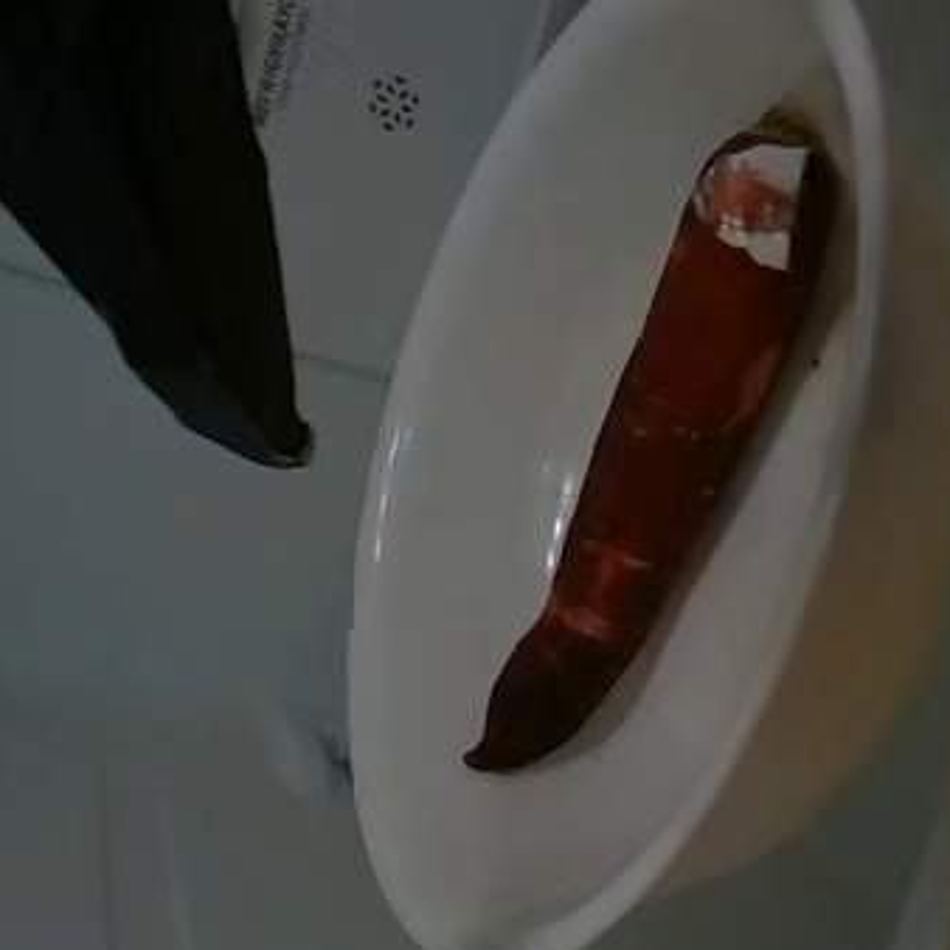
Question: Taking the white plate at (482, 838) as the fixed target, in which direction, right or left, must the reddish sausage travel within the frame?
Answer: left

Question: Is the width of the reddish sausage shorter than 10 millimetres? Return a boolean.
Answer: false

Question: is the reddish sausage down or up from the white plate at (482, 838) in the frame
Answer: up

